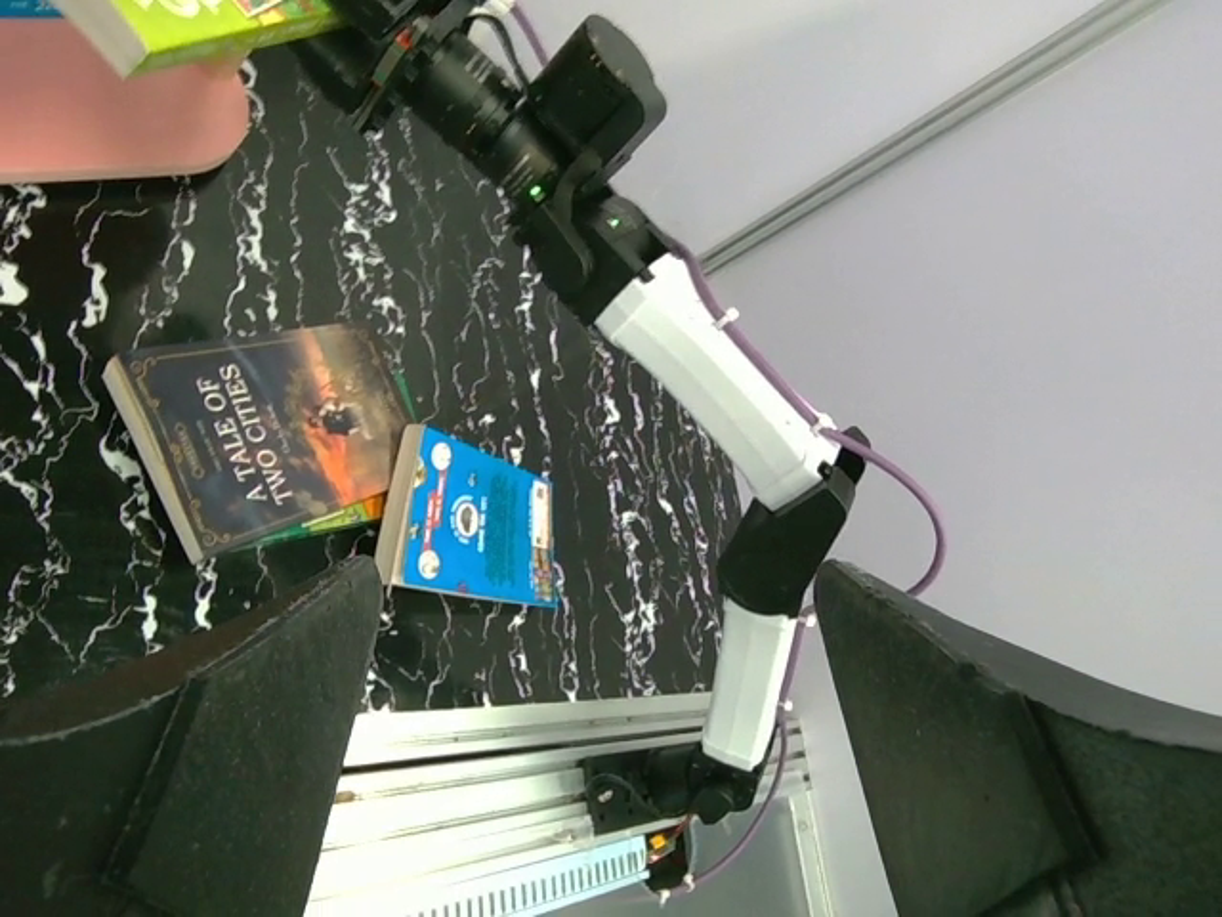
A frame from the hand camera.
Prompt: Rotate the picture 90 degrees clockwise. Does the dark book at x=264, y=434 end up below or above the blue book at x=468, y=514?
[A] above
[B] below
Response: A

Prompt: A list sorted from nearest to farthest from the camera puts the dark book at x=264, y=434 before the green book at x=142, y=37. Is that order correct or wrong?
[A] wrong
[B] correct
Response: A

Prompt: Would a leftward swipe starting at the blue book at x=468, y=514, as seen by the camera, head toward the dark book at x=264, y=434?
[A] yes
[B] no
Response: A

